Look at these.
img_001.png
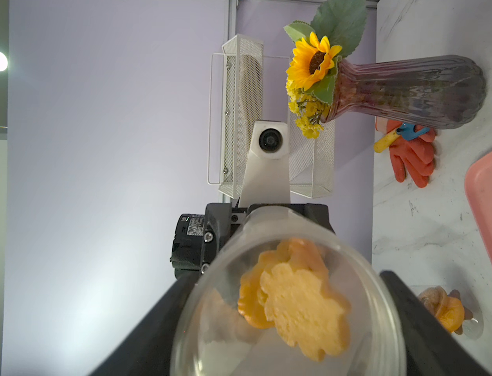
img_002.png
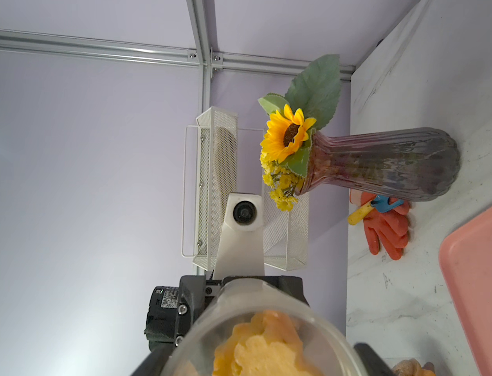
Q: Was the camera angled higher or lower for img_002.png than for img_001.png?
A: Higher
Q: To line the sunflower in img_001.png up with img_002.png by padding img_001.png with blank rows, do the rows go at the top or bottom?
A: Top
